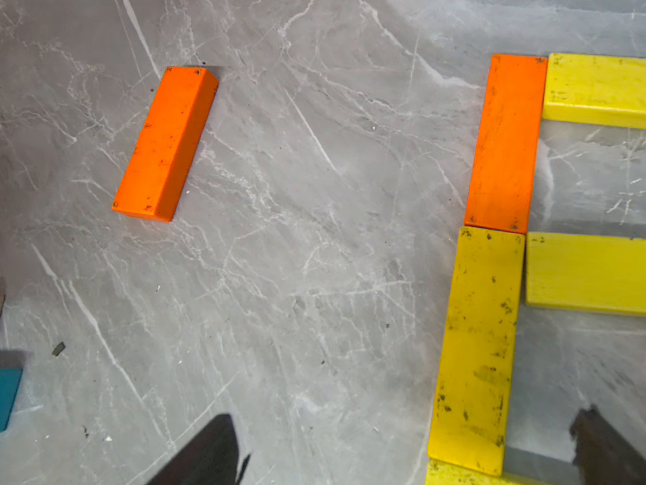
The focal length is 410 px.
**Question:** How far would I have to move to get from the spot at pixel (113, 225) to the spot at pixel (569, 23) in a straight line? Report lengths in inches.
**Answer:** 11

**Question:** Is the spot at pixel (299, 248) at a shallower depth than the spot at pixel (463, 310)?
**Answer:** no

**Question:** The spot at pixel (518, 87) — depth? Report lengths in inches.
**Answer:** 7

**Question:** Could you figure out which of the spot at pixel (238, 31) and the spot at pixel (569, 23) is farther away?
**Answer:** spot at pixel (238, 31)

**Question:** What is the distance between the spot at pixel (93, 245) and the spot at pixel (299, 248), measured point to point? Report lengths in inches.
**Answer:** 5

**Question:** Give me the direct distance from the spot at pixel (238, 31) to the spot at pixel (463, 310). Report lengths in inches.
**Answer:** 9

